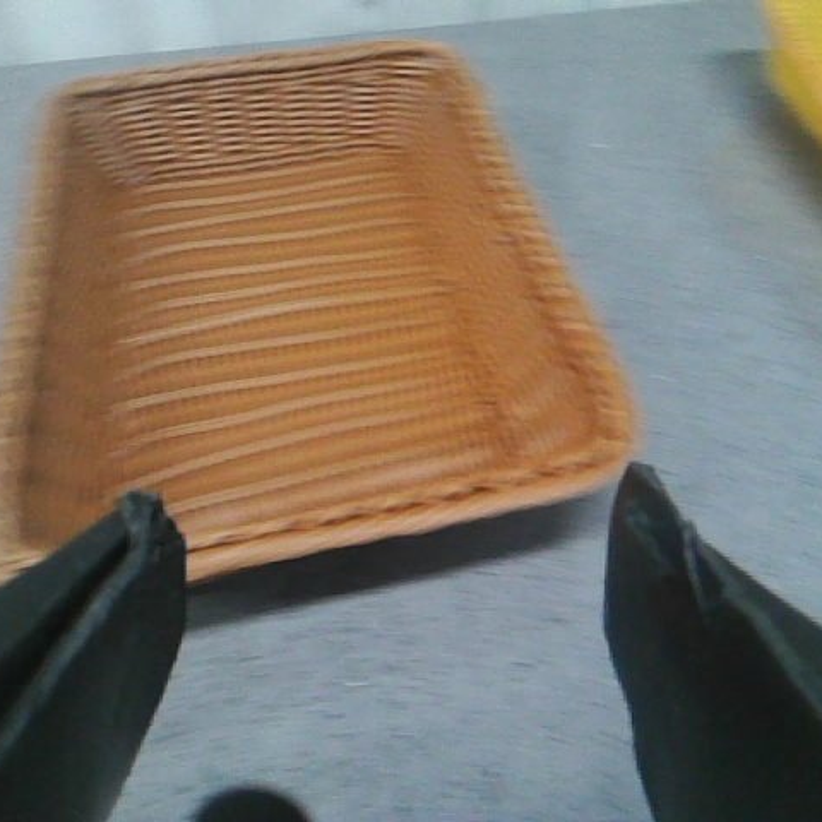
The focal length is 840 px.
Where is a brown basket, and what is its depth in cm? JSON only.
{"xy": [298, 317], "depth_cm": 43.2}
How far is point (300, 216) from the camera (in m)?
0.491
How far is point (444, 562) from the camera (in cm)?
35.1
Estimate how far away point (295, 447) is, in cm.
37.5
